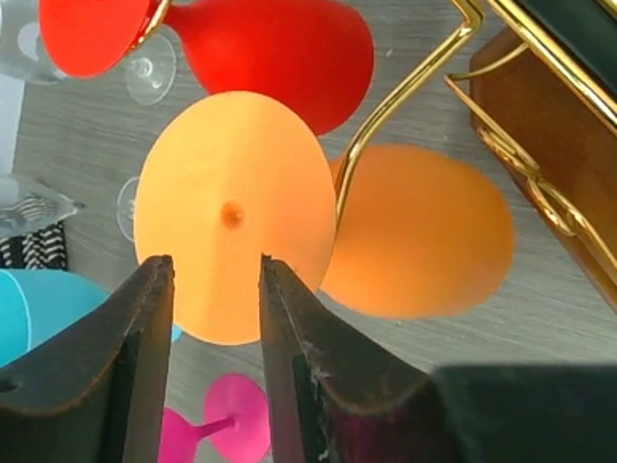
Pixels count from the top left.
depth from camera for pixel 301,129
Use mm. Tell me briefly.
Close to 179 mm.
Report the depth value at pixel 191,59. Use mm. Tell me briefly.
Roughly 303 mm.
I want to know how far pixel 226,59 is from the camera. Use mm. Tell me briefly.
Looks like 296 mm.
